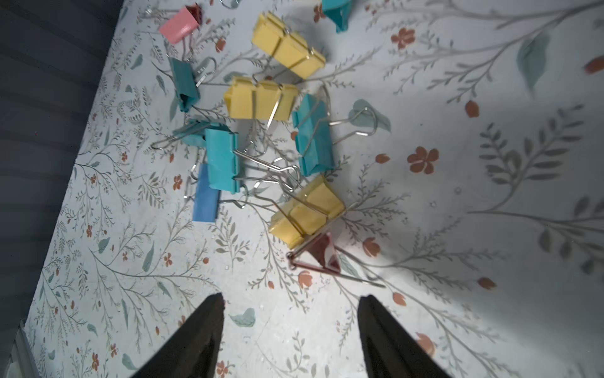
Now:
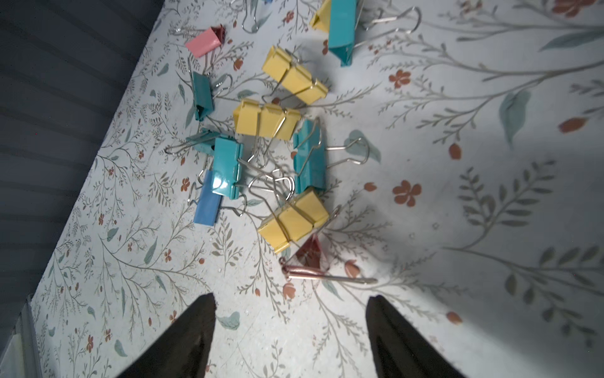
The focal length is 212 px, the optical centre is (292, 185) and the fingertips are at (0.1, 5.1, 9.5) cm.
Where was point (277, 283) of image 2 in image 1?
[291, 272]
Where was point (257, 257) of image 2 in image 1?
[266, 249]
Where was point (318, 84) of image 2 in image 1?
[315, 53]
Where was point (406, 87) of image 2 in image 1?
[411, 46]
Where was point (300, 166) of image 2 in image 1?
[303, 146]
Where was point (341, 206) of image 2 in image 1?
[352, 183]
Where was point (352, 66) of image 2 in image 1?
[349, 30]
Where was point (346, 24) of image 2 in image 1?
out of view
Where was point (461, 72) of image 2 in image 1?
[470, 22]
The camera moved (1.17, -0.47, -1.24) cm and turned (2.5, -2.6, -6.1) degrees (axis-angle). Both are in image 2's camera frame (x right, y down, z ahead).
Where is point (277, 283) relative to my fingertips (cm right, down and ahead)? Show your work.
Same point in image 1: (291, 272)
Lens distortion: small
Corrected for the turn = (291, 272) rotated by (-2.5, 2.6, 6.1) degrees = (291, 283)
Parallax in x = 291 - 277 = 14 px
Pixels from centre = 291 - 292 = -1 px
Depth = (focal length × move right - pixels from centre × move ahead) / parallax = (212 × 1.17 - (-1) × (-1.24)) / 14 = (248.04 - 1.24) / 14 = 246.8 / 14 = 17.6 cm
Right of the camera ≈ -1.3 cm
Down from the camera ≈ 7.6 cm
Offset = (right, down, depth) - fingertips = (-1.3, 7.6, 17.6) - (0.1, 5.1, 9.5) = (-1.4, 2.5, 8.1) cm
Would the fingertips close on that exact spot? no
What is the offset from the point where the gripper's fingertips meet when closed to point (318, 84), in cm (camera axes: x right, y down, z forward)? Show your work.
Same point in image 1: (315, 53)
Lens distortion: small
Corrected for the turn = (315, 53) rotated by (-2.5, 2.6, 6.1) degrees = (337, 68)
Parallax in x = 337 - 318 = 19 px
Pixels from centre = 337 - 292 = 45 px
Depth = (focal length × move right - pixels from centre × move ahead) / parallax = (212 × 1.17 - 45 × (-1.24)) / 19 = (248.04 - (-55.8)) / 19 = 303.84 / 19 = 16.0 cm
Right of the camera ≈ 1.9 cm
Down from the camera ≈ -7.1 cm
Offset = (right, down, depth) - fingertips = (1.9, -7.1, 16.0) - (0.1, 5.1, 9.5) = (1.8, -12.2, 6.5) cm
Would the fingertips close on that exact spot? no
